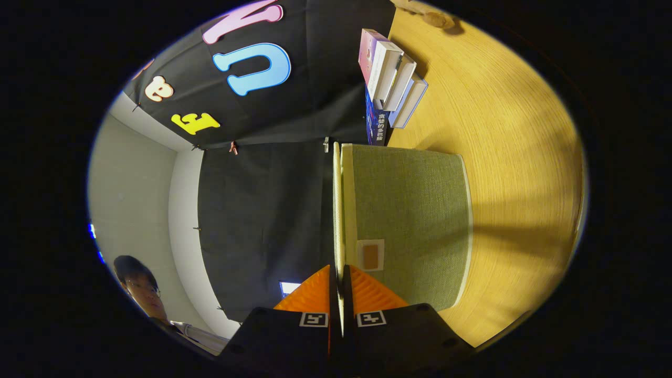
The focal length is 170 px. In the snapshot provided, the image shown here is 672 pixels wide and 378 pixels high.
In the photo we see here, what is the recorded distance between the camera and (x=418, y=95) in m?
0.267

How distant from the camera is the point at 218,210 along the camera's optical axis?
42.57 inches

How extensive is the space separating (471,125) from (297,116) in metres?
0.963

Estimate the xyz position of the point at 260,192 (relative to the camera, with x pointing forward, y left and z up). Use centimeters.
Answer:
(109.4, 55.5, 2.7)

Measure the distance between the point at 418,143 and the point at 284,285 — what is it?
1065 mm

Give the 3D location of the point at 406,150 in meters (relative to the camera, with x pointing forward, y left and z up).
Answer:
(0.190, -0.079, 0.062)

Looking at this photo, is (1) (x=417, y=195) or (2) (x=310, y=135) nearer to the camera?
(1) (x=417, y=195)

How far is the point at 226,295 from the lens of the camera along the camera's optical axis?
960 mm

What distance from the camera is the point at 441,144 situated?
0.253m

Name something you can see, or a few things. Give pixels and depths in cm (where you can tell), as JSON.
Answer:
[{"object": "pale wall", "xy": [131, 199]}, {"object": "wooden table", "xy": [514, 157]}, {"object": "green fabric storage box", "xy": [409, 220], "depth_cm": 17.6}, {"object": "person", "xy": [139, 289]}]

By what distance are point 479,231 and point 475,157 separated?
11.4 centimetres

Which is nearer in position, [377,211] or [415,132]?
[377,211]

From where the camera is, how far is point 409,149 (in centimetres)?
19.1

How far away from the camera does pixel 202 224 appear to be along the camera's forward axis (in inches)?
41.74

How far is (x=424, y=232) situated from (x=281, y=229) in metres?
1.026

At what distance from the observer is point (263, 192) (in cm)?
109.3

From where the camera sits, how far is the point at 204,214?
1075 mm

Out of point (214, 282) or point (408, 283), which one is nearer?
point (408, 283)
